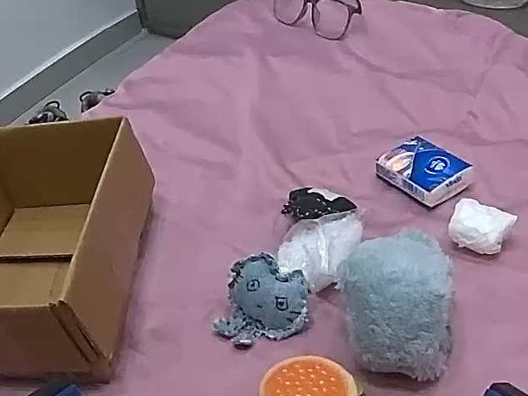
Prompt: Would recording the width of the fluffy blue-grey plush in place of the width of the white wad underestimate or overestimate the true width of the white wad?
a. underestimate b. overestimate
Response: b

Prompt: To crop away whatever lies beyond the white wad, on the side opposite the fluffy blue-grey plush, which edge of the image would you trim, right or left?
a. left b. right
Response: b

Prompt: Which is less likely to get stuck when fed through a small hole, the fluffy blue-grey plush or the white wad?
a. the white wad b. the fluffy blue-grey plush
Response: a

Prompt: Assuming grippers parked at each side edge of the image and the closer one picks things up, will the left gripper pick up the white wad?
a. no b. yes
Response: a

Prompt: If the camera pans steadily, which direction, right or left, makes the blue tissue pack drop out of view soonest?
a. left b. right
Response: a

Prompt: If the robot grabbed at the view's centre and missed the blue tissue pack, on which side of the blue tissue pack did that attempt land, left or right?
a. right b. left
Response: b

